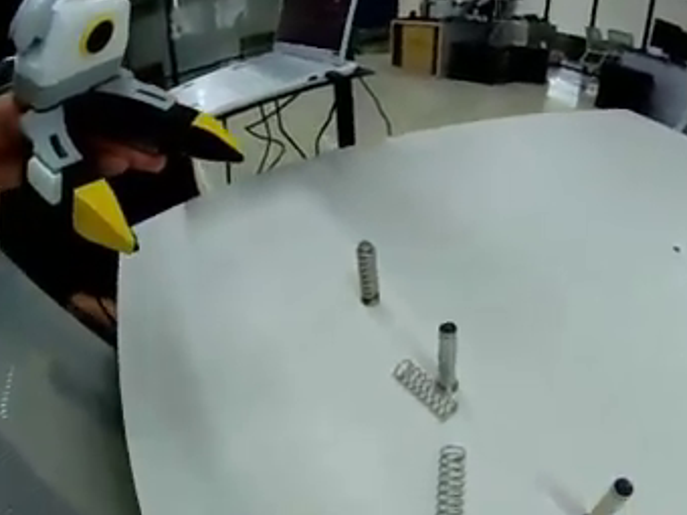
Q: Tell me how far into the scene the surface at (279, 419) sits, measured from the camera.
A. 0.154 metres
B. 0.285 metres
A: B.
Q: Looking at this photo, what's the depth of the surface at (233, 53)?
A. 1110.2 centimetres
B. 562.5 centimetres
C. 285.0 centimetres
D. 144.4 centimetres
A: B.
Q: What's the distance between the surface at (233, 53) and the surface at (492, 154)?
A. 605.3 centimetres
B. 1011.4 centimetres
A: A.
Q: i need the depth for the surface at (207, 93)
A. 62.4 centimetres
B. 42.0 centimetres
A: A.
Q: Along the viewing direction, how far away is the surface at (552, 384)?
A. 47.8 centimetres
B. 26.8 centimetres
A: B.
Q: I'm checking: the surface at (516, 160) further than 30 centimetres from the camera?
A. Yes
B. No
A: A.
